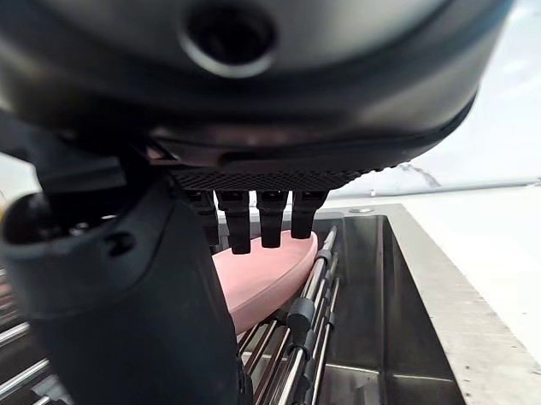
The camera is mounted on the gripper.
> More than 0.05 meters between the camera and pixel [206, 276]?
Yes
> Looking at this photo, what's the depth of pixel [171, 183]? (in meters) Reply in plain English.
Pixel [171, 183] appears at a camera distance of 0.063 meters.
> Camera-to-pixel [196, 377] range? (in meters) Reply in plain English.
The distance between the lens and pixel [196, 377] is 0.063 meters.
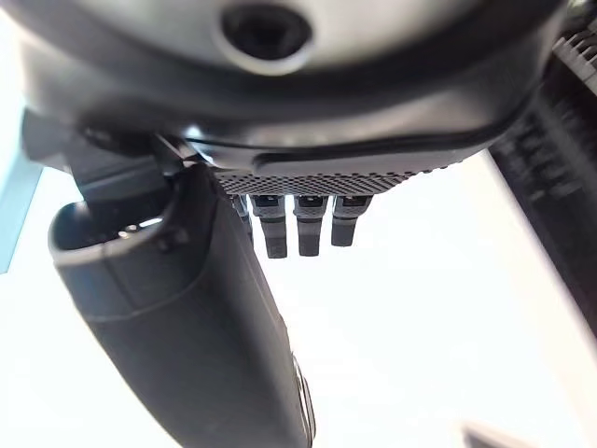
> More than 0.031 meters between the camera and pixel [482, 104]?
Yes
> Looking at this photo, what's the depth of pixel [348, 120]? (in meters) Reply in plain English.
Pixel [348, 120] appears at a camera distance of 0.051 meters.
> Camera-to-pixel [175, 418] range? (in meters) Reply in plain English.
The distance between the lens and pixel [175, 418] is 0.062 meters.
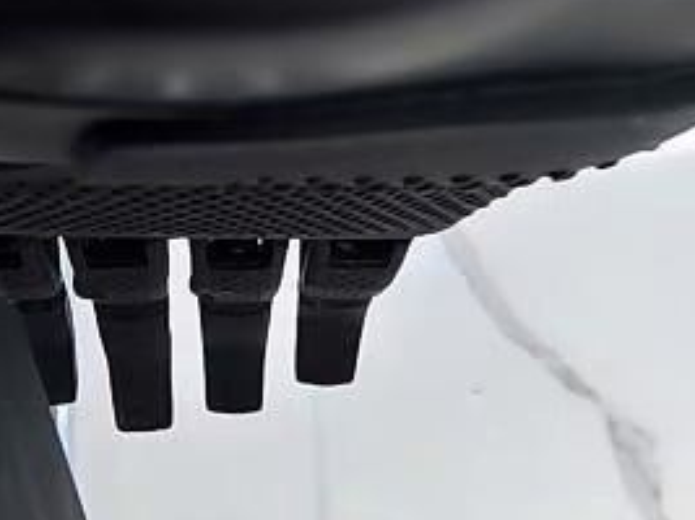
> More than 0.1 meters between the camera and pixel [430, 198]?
No
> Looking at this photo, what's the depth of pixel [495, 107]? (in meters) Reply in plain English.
Pixel [495, 107] appears at a camera distance of 0.064 meters.
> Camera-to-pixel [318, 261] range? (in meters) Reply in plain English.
The distance between the lens and pixel [318, 261] is 0.132 meters.
